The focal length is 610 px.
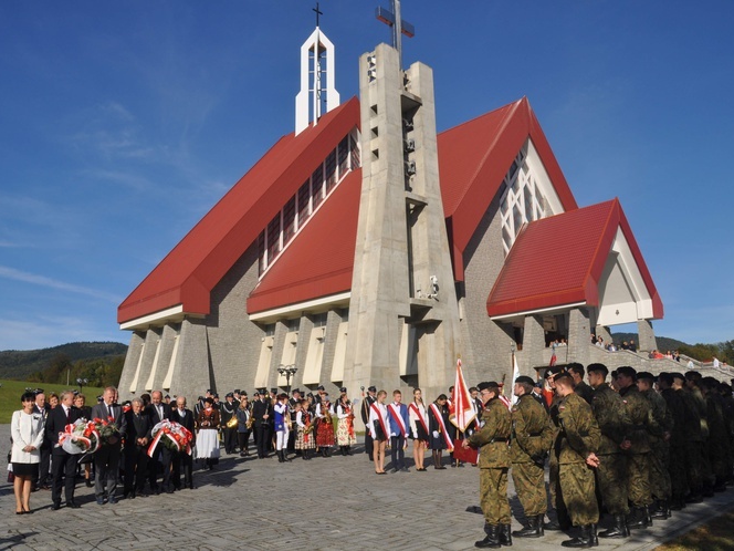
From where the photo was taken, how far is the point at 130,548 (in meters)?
6.70

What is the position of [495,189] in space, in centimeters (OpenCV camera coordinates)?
(643, -428, 3044)

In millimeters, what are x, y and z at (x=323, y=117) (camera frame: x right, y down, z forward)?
(-2806, -10142, 39350)

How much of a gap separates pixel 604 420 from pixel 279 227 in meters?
29.7

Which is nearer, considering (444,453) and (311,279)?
(444,453)

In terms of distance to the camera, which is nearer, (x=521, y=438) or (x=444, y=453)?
(x=521, y=438)

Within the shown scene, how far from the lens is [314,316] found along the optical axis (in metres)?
31.3

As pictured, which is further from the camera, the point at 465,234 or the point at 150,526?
the point at 465,234

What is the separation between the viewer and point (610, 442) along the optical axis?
6942mm

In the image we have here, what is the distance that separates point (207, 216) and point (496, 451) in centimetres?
3864

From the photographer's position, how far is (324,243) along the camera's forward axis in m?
31.2

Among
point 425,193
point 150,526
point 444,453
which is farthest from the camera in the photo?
point 425,193

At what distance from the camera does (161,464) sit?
1139 centimetres

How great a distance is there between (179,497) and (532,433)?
6508 millimetres

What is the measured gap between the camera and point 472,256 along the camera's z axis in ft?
99.2

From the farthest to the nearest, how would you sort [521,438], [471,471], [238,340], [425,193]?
1. [238,340]
2. [425,193]
3. [471,471]
4. [521,438]

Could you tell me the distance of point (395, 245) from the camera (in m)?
24.5

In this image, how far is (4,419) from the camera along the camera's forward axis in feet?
141

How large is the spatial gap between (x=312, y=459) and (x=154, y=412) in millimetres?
6101

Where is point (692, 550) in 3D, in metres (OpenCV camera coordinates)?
(3.19, 2.69, 5.94)

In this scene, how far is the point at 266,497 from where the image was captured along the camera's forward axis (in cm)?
999

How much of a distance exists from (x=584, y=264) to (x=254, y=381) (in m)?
18.1

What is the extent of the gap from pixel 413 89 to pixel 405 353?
11737 mm
